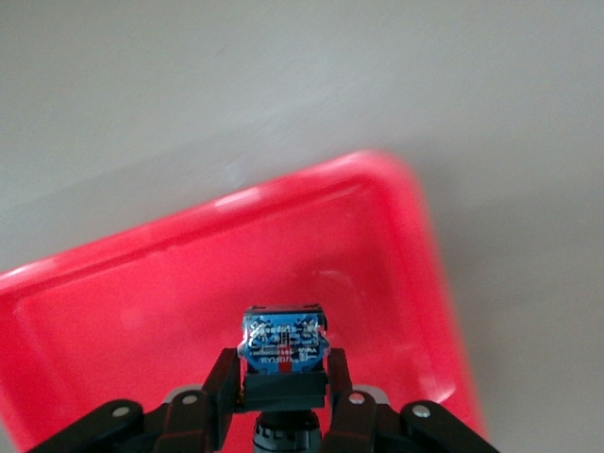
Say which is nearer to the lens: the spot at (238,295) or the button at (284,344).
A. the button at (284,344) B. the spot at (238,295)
A
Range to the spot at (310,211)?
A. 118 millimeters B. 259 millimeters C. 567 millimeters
B
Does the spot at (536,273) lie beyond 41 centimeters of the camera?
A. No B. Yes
A
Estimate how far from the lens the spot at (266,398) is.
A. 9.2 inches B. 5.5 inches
B
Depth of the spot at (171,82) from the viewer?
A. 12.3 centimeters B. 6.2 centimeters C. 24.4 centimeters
C
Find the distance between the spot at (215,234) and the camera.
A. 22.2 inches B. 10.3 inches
B
